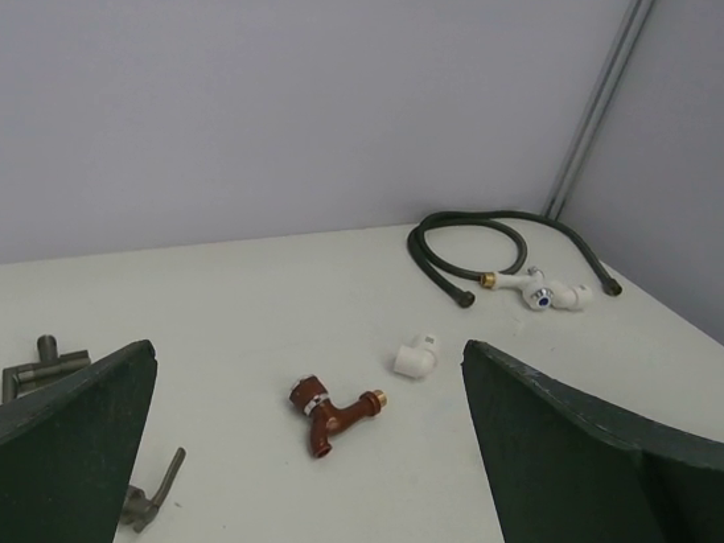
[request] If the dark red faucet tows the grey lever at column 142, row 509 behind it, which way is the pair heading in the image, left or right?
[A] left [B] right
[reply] [B] right
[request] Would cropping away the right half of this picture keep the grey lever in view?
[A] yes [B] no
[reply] [A] yes
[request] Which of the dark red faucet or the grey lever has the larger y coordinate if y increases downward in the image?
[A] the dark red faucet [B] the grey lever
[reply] [B] the grey lever
